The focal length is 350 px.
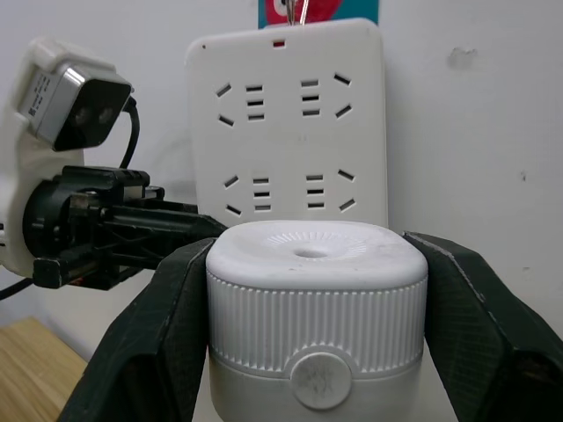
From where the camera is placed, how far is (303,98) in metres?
0.154

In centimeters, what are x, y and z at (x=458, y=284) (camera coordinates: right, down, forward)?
(3.6, 1.5, 7.0)

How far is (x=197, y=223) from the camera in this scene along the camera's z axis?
0.150 meters

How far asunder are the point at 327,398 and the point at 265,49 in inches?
5.41

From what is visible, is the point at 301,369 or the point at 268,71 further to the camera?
the point at 268,71

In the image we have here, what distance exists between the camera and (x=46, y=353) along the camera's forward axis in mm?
430

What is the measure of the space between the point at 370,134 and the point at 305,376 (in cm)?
11.1

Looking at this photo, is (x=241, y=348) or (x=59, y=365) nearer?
(x=241, y=348)

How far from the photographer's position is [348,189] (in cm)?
15.6

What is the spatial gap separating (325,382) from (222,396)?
0.026 metres

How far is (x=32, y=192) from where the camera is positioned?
15.7 cm

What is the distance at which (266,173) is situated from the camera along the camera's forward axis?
0.161 meters

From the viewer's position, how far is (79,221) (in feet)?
0.497

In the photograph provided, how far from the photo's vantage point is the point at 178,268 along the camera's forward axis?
76 millimetres

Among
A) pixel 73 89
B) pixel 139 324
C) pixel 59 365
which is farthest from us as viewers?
pixel 59 365

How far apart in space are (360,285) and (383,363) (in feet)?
0.058

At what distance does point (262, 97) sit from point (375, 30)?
0.056m

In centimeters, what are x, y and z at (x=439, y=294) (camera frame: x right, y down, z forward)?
(3.7, 1.9, 8.0)

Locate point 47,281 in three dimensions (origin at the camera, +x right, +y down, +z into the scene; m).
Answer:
(-0.094, 0.028, 0.136)

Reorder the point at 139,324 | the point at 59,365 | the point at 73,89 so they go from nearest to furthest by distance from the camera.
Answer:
the point at 139,324 < the point at 73,89 < the point at 59,365

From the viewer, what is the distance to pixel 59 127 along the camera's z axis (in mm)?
146

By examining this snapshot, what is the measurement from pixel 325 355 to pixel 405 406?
0.087 ft

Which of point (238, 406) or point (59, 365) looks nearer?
point (238, 406)
